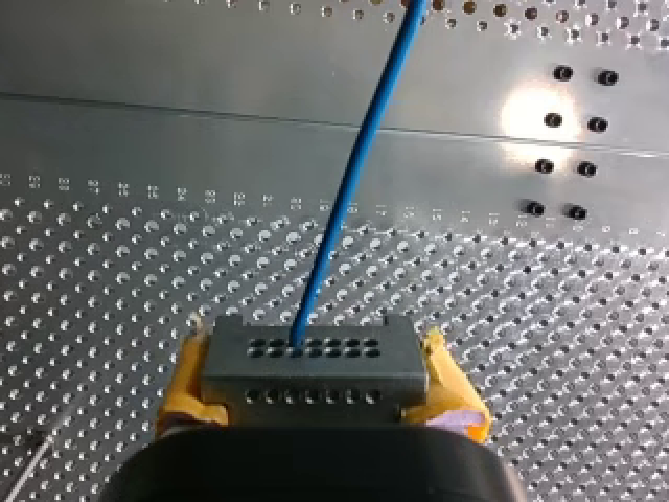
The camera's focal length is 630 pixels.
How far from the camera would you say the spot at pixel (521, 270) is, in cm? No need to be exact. 46
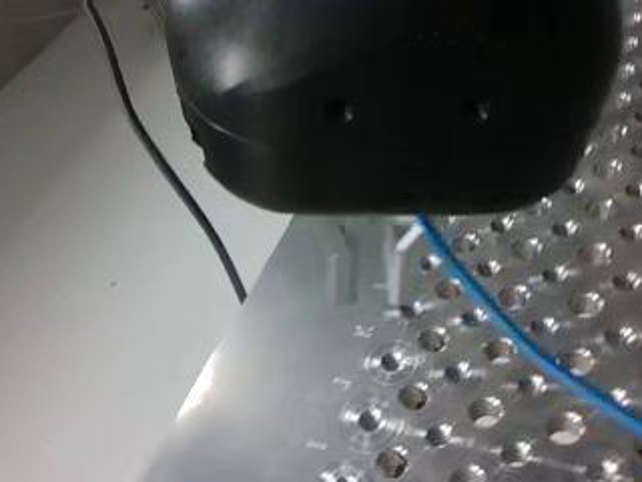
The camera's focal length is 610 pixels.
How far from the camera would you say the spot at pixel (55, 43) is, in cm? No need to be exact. 242
